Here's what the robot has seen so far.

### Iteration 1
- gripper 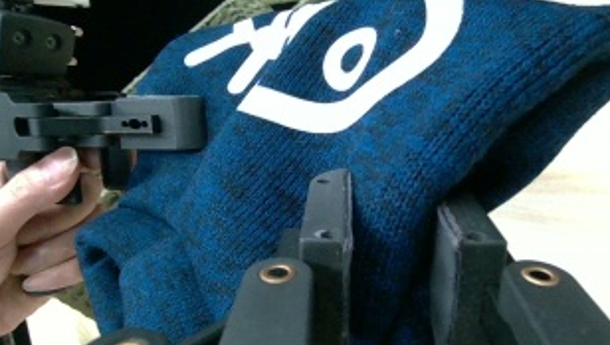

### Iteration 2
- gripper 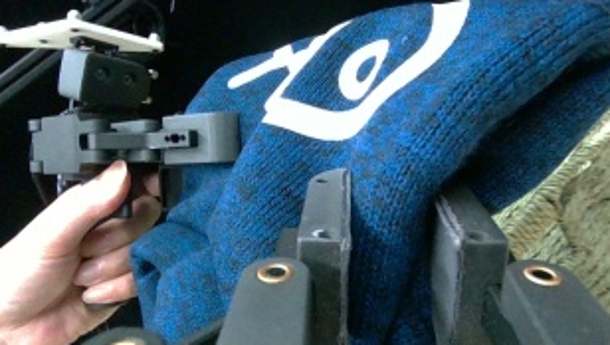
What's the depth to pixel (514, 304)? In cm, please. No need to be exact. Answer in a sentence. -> The depth of pixel (514, 304) is 6 centimetres.
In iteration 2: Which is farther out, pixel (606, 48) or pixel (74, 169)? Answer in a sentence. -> For pixel (606, 48) versus pixel (74, 169), the deeper object is pixel (74, 169).
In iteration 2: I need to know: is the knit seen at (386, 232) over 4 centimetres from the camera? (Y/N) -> Y
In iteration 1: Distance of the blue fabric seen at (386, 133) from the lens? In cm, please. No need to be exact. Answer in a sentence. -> From where the picture was taken, the blue fabric seen at (386, 133) is about 8 centimetres away.
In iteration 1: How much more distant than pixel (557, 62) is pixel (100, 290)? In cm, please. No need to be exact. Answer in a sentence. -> Behind pixel (557, 62), at a greater camera distance, sits pixel (100, 290), by 13 centimetres.
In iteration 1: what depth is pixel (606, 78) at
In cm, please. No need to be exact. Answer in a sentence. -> The camera is separated from pixel (606, 78) by 8 centimetres.
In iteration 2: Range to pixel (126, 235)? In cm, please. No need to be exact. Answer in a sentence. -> Pixel (126, 235) is at a depth of 26 centimetres.
